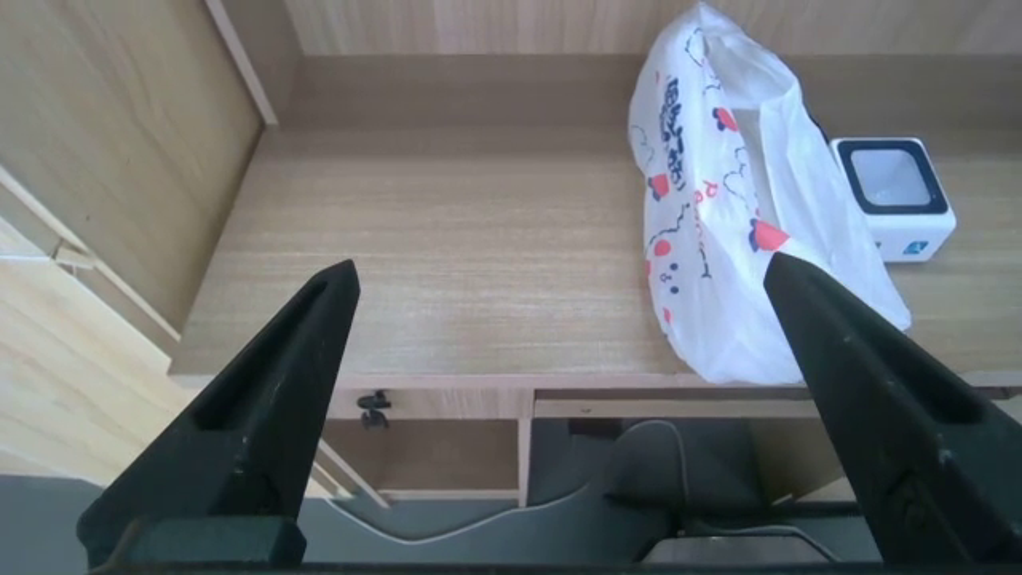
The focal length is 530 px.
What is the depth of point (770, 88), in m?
0.438
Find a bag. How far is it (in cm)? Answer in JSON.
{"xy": [751, 198], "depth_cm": 32.9}
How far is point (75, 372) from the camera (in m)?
0.484
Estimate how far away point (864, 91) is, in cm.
59.5
